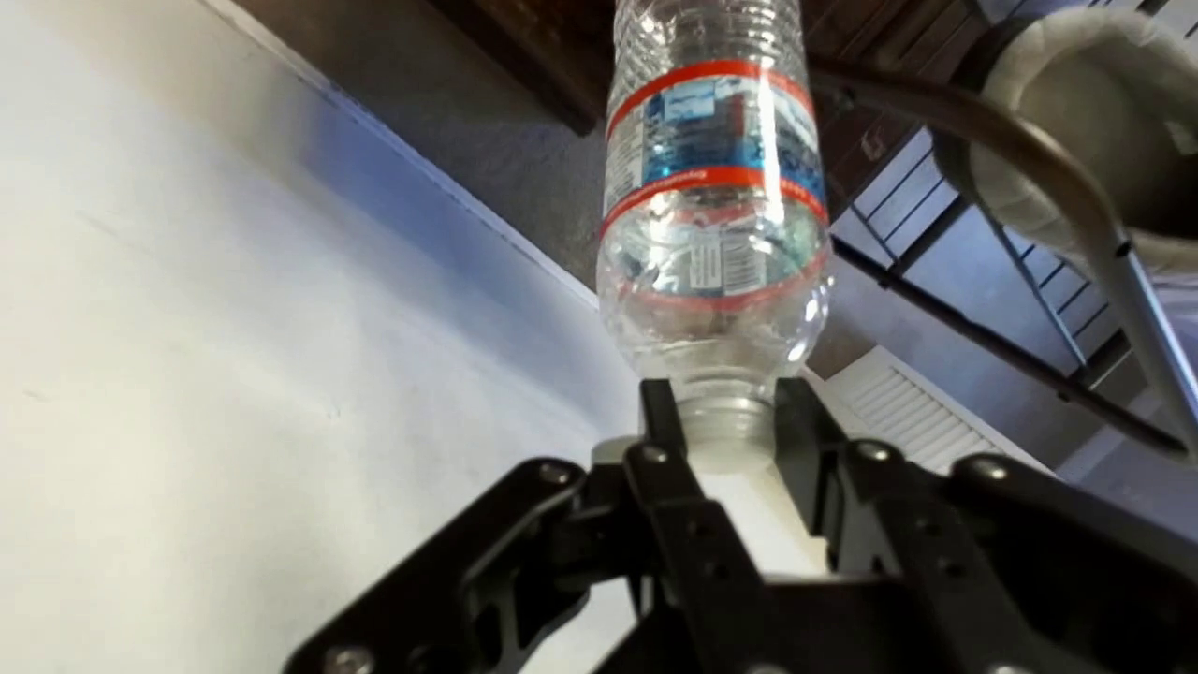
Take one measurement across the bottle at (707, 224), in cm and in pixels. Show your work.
Actual span ≈ 6.0 cm
Edges: (602, 224), (827, 224)
Span in pixels = 827 - 602 = 225 px
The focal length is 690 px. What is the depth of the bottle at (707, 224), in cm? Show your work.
Distance = focal length · actual span / span in pixels = 690 · 6.0 / 225 = 18.4 cm
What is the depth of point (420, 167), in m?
1.247
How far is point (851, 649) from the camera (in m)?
0.084
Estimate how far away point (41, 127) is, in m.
0.420
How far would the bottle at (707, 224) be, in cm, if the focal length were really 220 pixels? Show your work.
Distance = focal length · actual span / span in pixels = 220 · 6.0 / 225 = 5.9 cm
